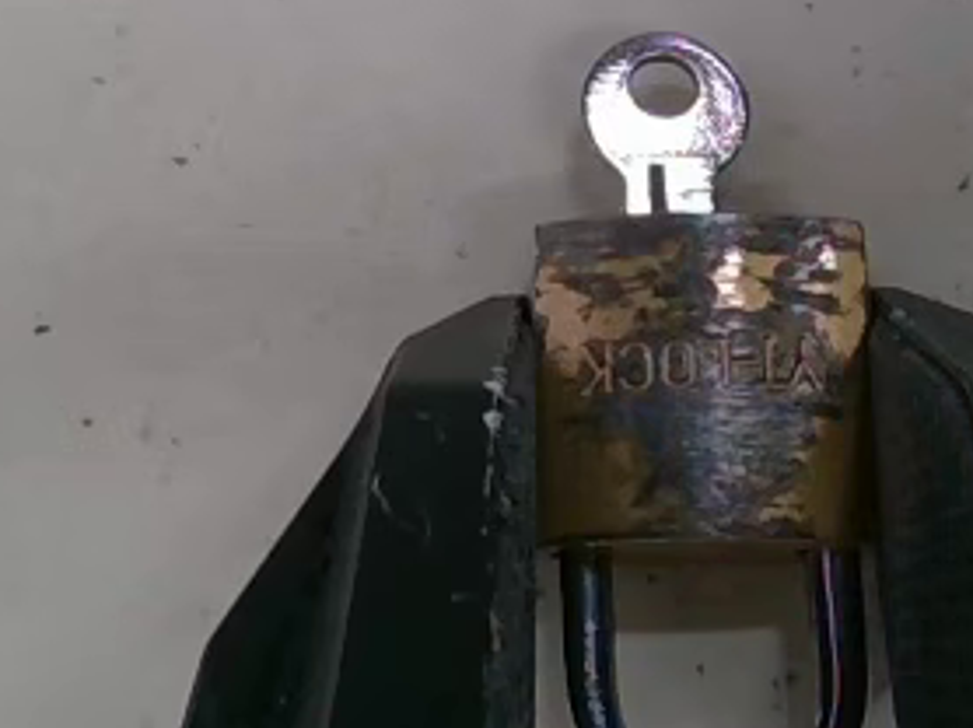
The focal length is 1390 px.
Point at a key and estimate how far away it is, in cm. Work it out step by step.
Pixel: (663, 117)
Edge pixels: (590, 126), (748, 119)
Apparent size = √((748 − 590)² + (126 − 119)²) = 158 px
Physical size ≈ 1.2 cm
Depth = focal length × physical size / apparent size = 1390 × 1.2 / 158 = 10.6 cm
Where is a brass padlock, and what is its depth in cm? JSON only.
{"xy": [705, 386], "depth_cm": 9.1}
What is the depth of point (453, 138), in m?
0.114
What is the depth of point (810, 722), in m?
0.100
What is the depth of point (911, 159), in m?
0.111
